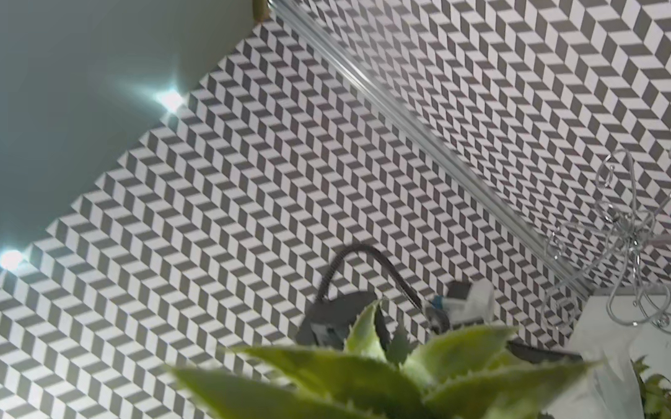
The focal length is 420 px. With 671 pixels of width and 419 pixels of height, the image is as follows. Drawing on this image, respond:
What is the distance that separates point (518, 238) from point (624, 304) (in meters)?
0.240

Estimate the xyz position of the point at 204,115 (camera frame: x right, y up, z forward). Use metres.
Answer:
(-0.238, 0.163, 0.818)

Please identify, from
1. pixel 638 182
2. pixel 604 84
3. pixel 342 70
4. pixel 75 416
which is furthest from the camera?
pixel 342 70

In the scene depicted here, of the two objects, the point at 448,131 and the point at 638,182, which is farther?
the point at 448,131

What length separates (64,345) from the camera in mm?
722

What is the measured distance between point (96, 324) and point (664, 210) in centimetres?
93.8

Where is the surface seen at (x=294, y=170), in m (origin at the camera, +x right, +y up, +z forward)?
(-0.072, 0.070, 0.835)

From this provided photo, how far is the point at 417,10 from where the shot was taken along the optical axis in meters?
0.639

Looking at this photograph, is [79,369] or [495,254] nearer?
[79,369]

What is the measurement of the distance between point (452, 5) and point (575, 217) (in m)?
0.461

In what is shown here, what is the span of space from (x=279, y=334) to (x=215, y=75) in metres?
0.474

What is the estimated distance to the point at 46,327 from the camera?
28.42 inches

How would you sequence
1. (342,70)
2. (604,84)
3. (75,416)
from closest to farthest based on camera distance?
(604,84) → (75,416) → (342,70)

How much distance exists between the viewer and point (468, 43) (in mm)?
618

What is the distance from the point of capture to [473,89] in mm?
692

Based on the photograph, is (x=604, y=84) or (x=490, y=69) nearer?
(x=604, y=84)

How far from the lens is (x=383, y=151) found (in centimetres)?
87.3

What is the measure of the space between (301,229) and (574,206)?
0.527m

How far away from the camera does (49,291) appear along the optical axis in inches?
28.74

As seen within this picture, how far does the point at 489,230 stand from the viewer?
0.893 m

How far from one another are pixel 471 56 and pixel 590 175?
0.278 metres

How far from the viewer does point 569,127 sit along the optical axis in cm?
61.3

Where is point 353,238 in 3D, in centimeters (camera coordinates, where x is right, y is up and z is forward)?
(4.4, -5.6, 83.9)
